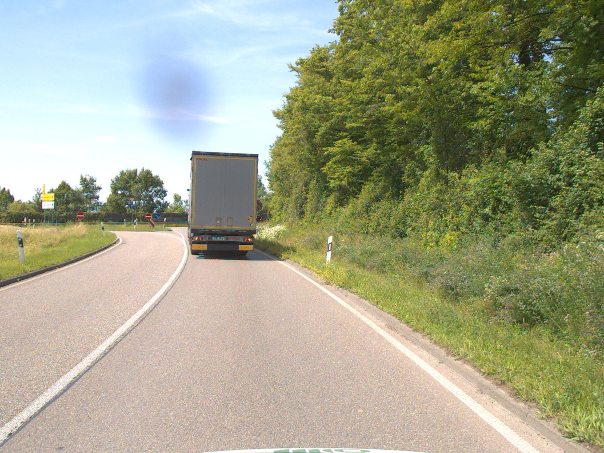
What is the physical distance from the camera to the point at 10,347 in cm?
731

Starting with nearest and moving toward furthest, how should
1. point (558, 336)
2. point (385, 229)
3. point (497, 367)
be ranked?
point (497, 367), point (558, 336), point (385, 229)

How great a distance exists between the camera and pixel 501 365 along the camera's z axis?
19.6 ft

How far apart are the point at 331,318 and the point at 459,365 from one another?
3.63m

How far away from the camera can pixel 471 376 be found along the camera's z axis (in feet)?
19.7

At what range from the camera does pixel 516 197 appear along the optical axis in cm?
1233

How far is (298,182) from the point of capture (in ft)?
145

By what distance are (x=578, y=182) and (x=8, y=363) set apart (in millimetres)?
9722

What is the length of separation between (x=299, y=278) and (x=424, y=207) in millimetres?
5164

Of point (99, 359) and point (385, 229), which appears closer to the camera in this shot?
point (99, 359)

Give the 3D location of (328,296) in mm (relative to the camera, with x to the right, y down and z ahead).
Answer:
(557, 1403, 12915)

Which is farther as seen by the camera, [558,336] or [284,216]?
[284,216]

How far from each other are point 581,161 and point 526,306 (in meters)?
4.36

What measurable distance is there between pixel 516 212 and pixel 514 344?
7.03 m

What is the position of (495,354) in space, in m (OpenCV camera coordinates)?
(2.00, 1.26, 6.37)

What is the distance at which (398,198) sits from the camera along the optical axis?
26404mm

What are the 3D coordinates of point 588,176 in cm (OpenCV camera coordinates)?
(517, -85, 1112)

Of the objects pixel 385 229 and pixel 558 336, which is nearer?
pixel 558 336

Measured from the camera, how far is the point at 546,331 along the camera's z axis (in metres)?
7.85

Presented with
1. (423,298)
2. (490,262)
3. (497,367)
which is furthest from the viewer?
(423,298)

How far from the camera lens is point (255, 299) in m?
12.2

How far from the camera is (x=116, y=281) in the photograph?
49.3 ft

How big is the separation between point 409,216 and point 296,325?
13070mm
